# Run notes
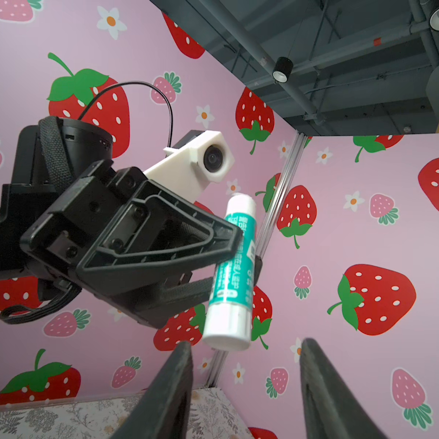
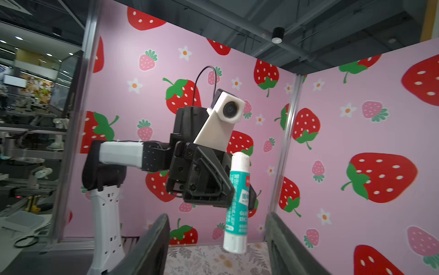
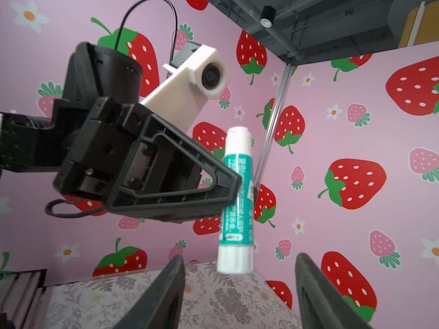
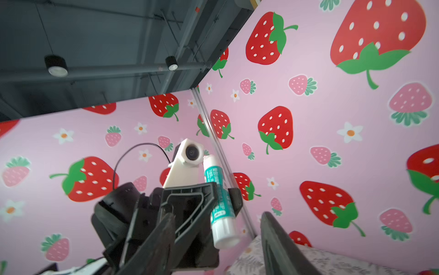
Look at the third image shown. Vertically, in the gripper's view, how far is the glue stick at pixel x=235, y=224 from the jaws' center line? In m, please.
0.015 m up
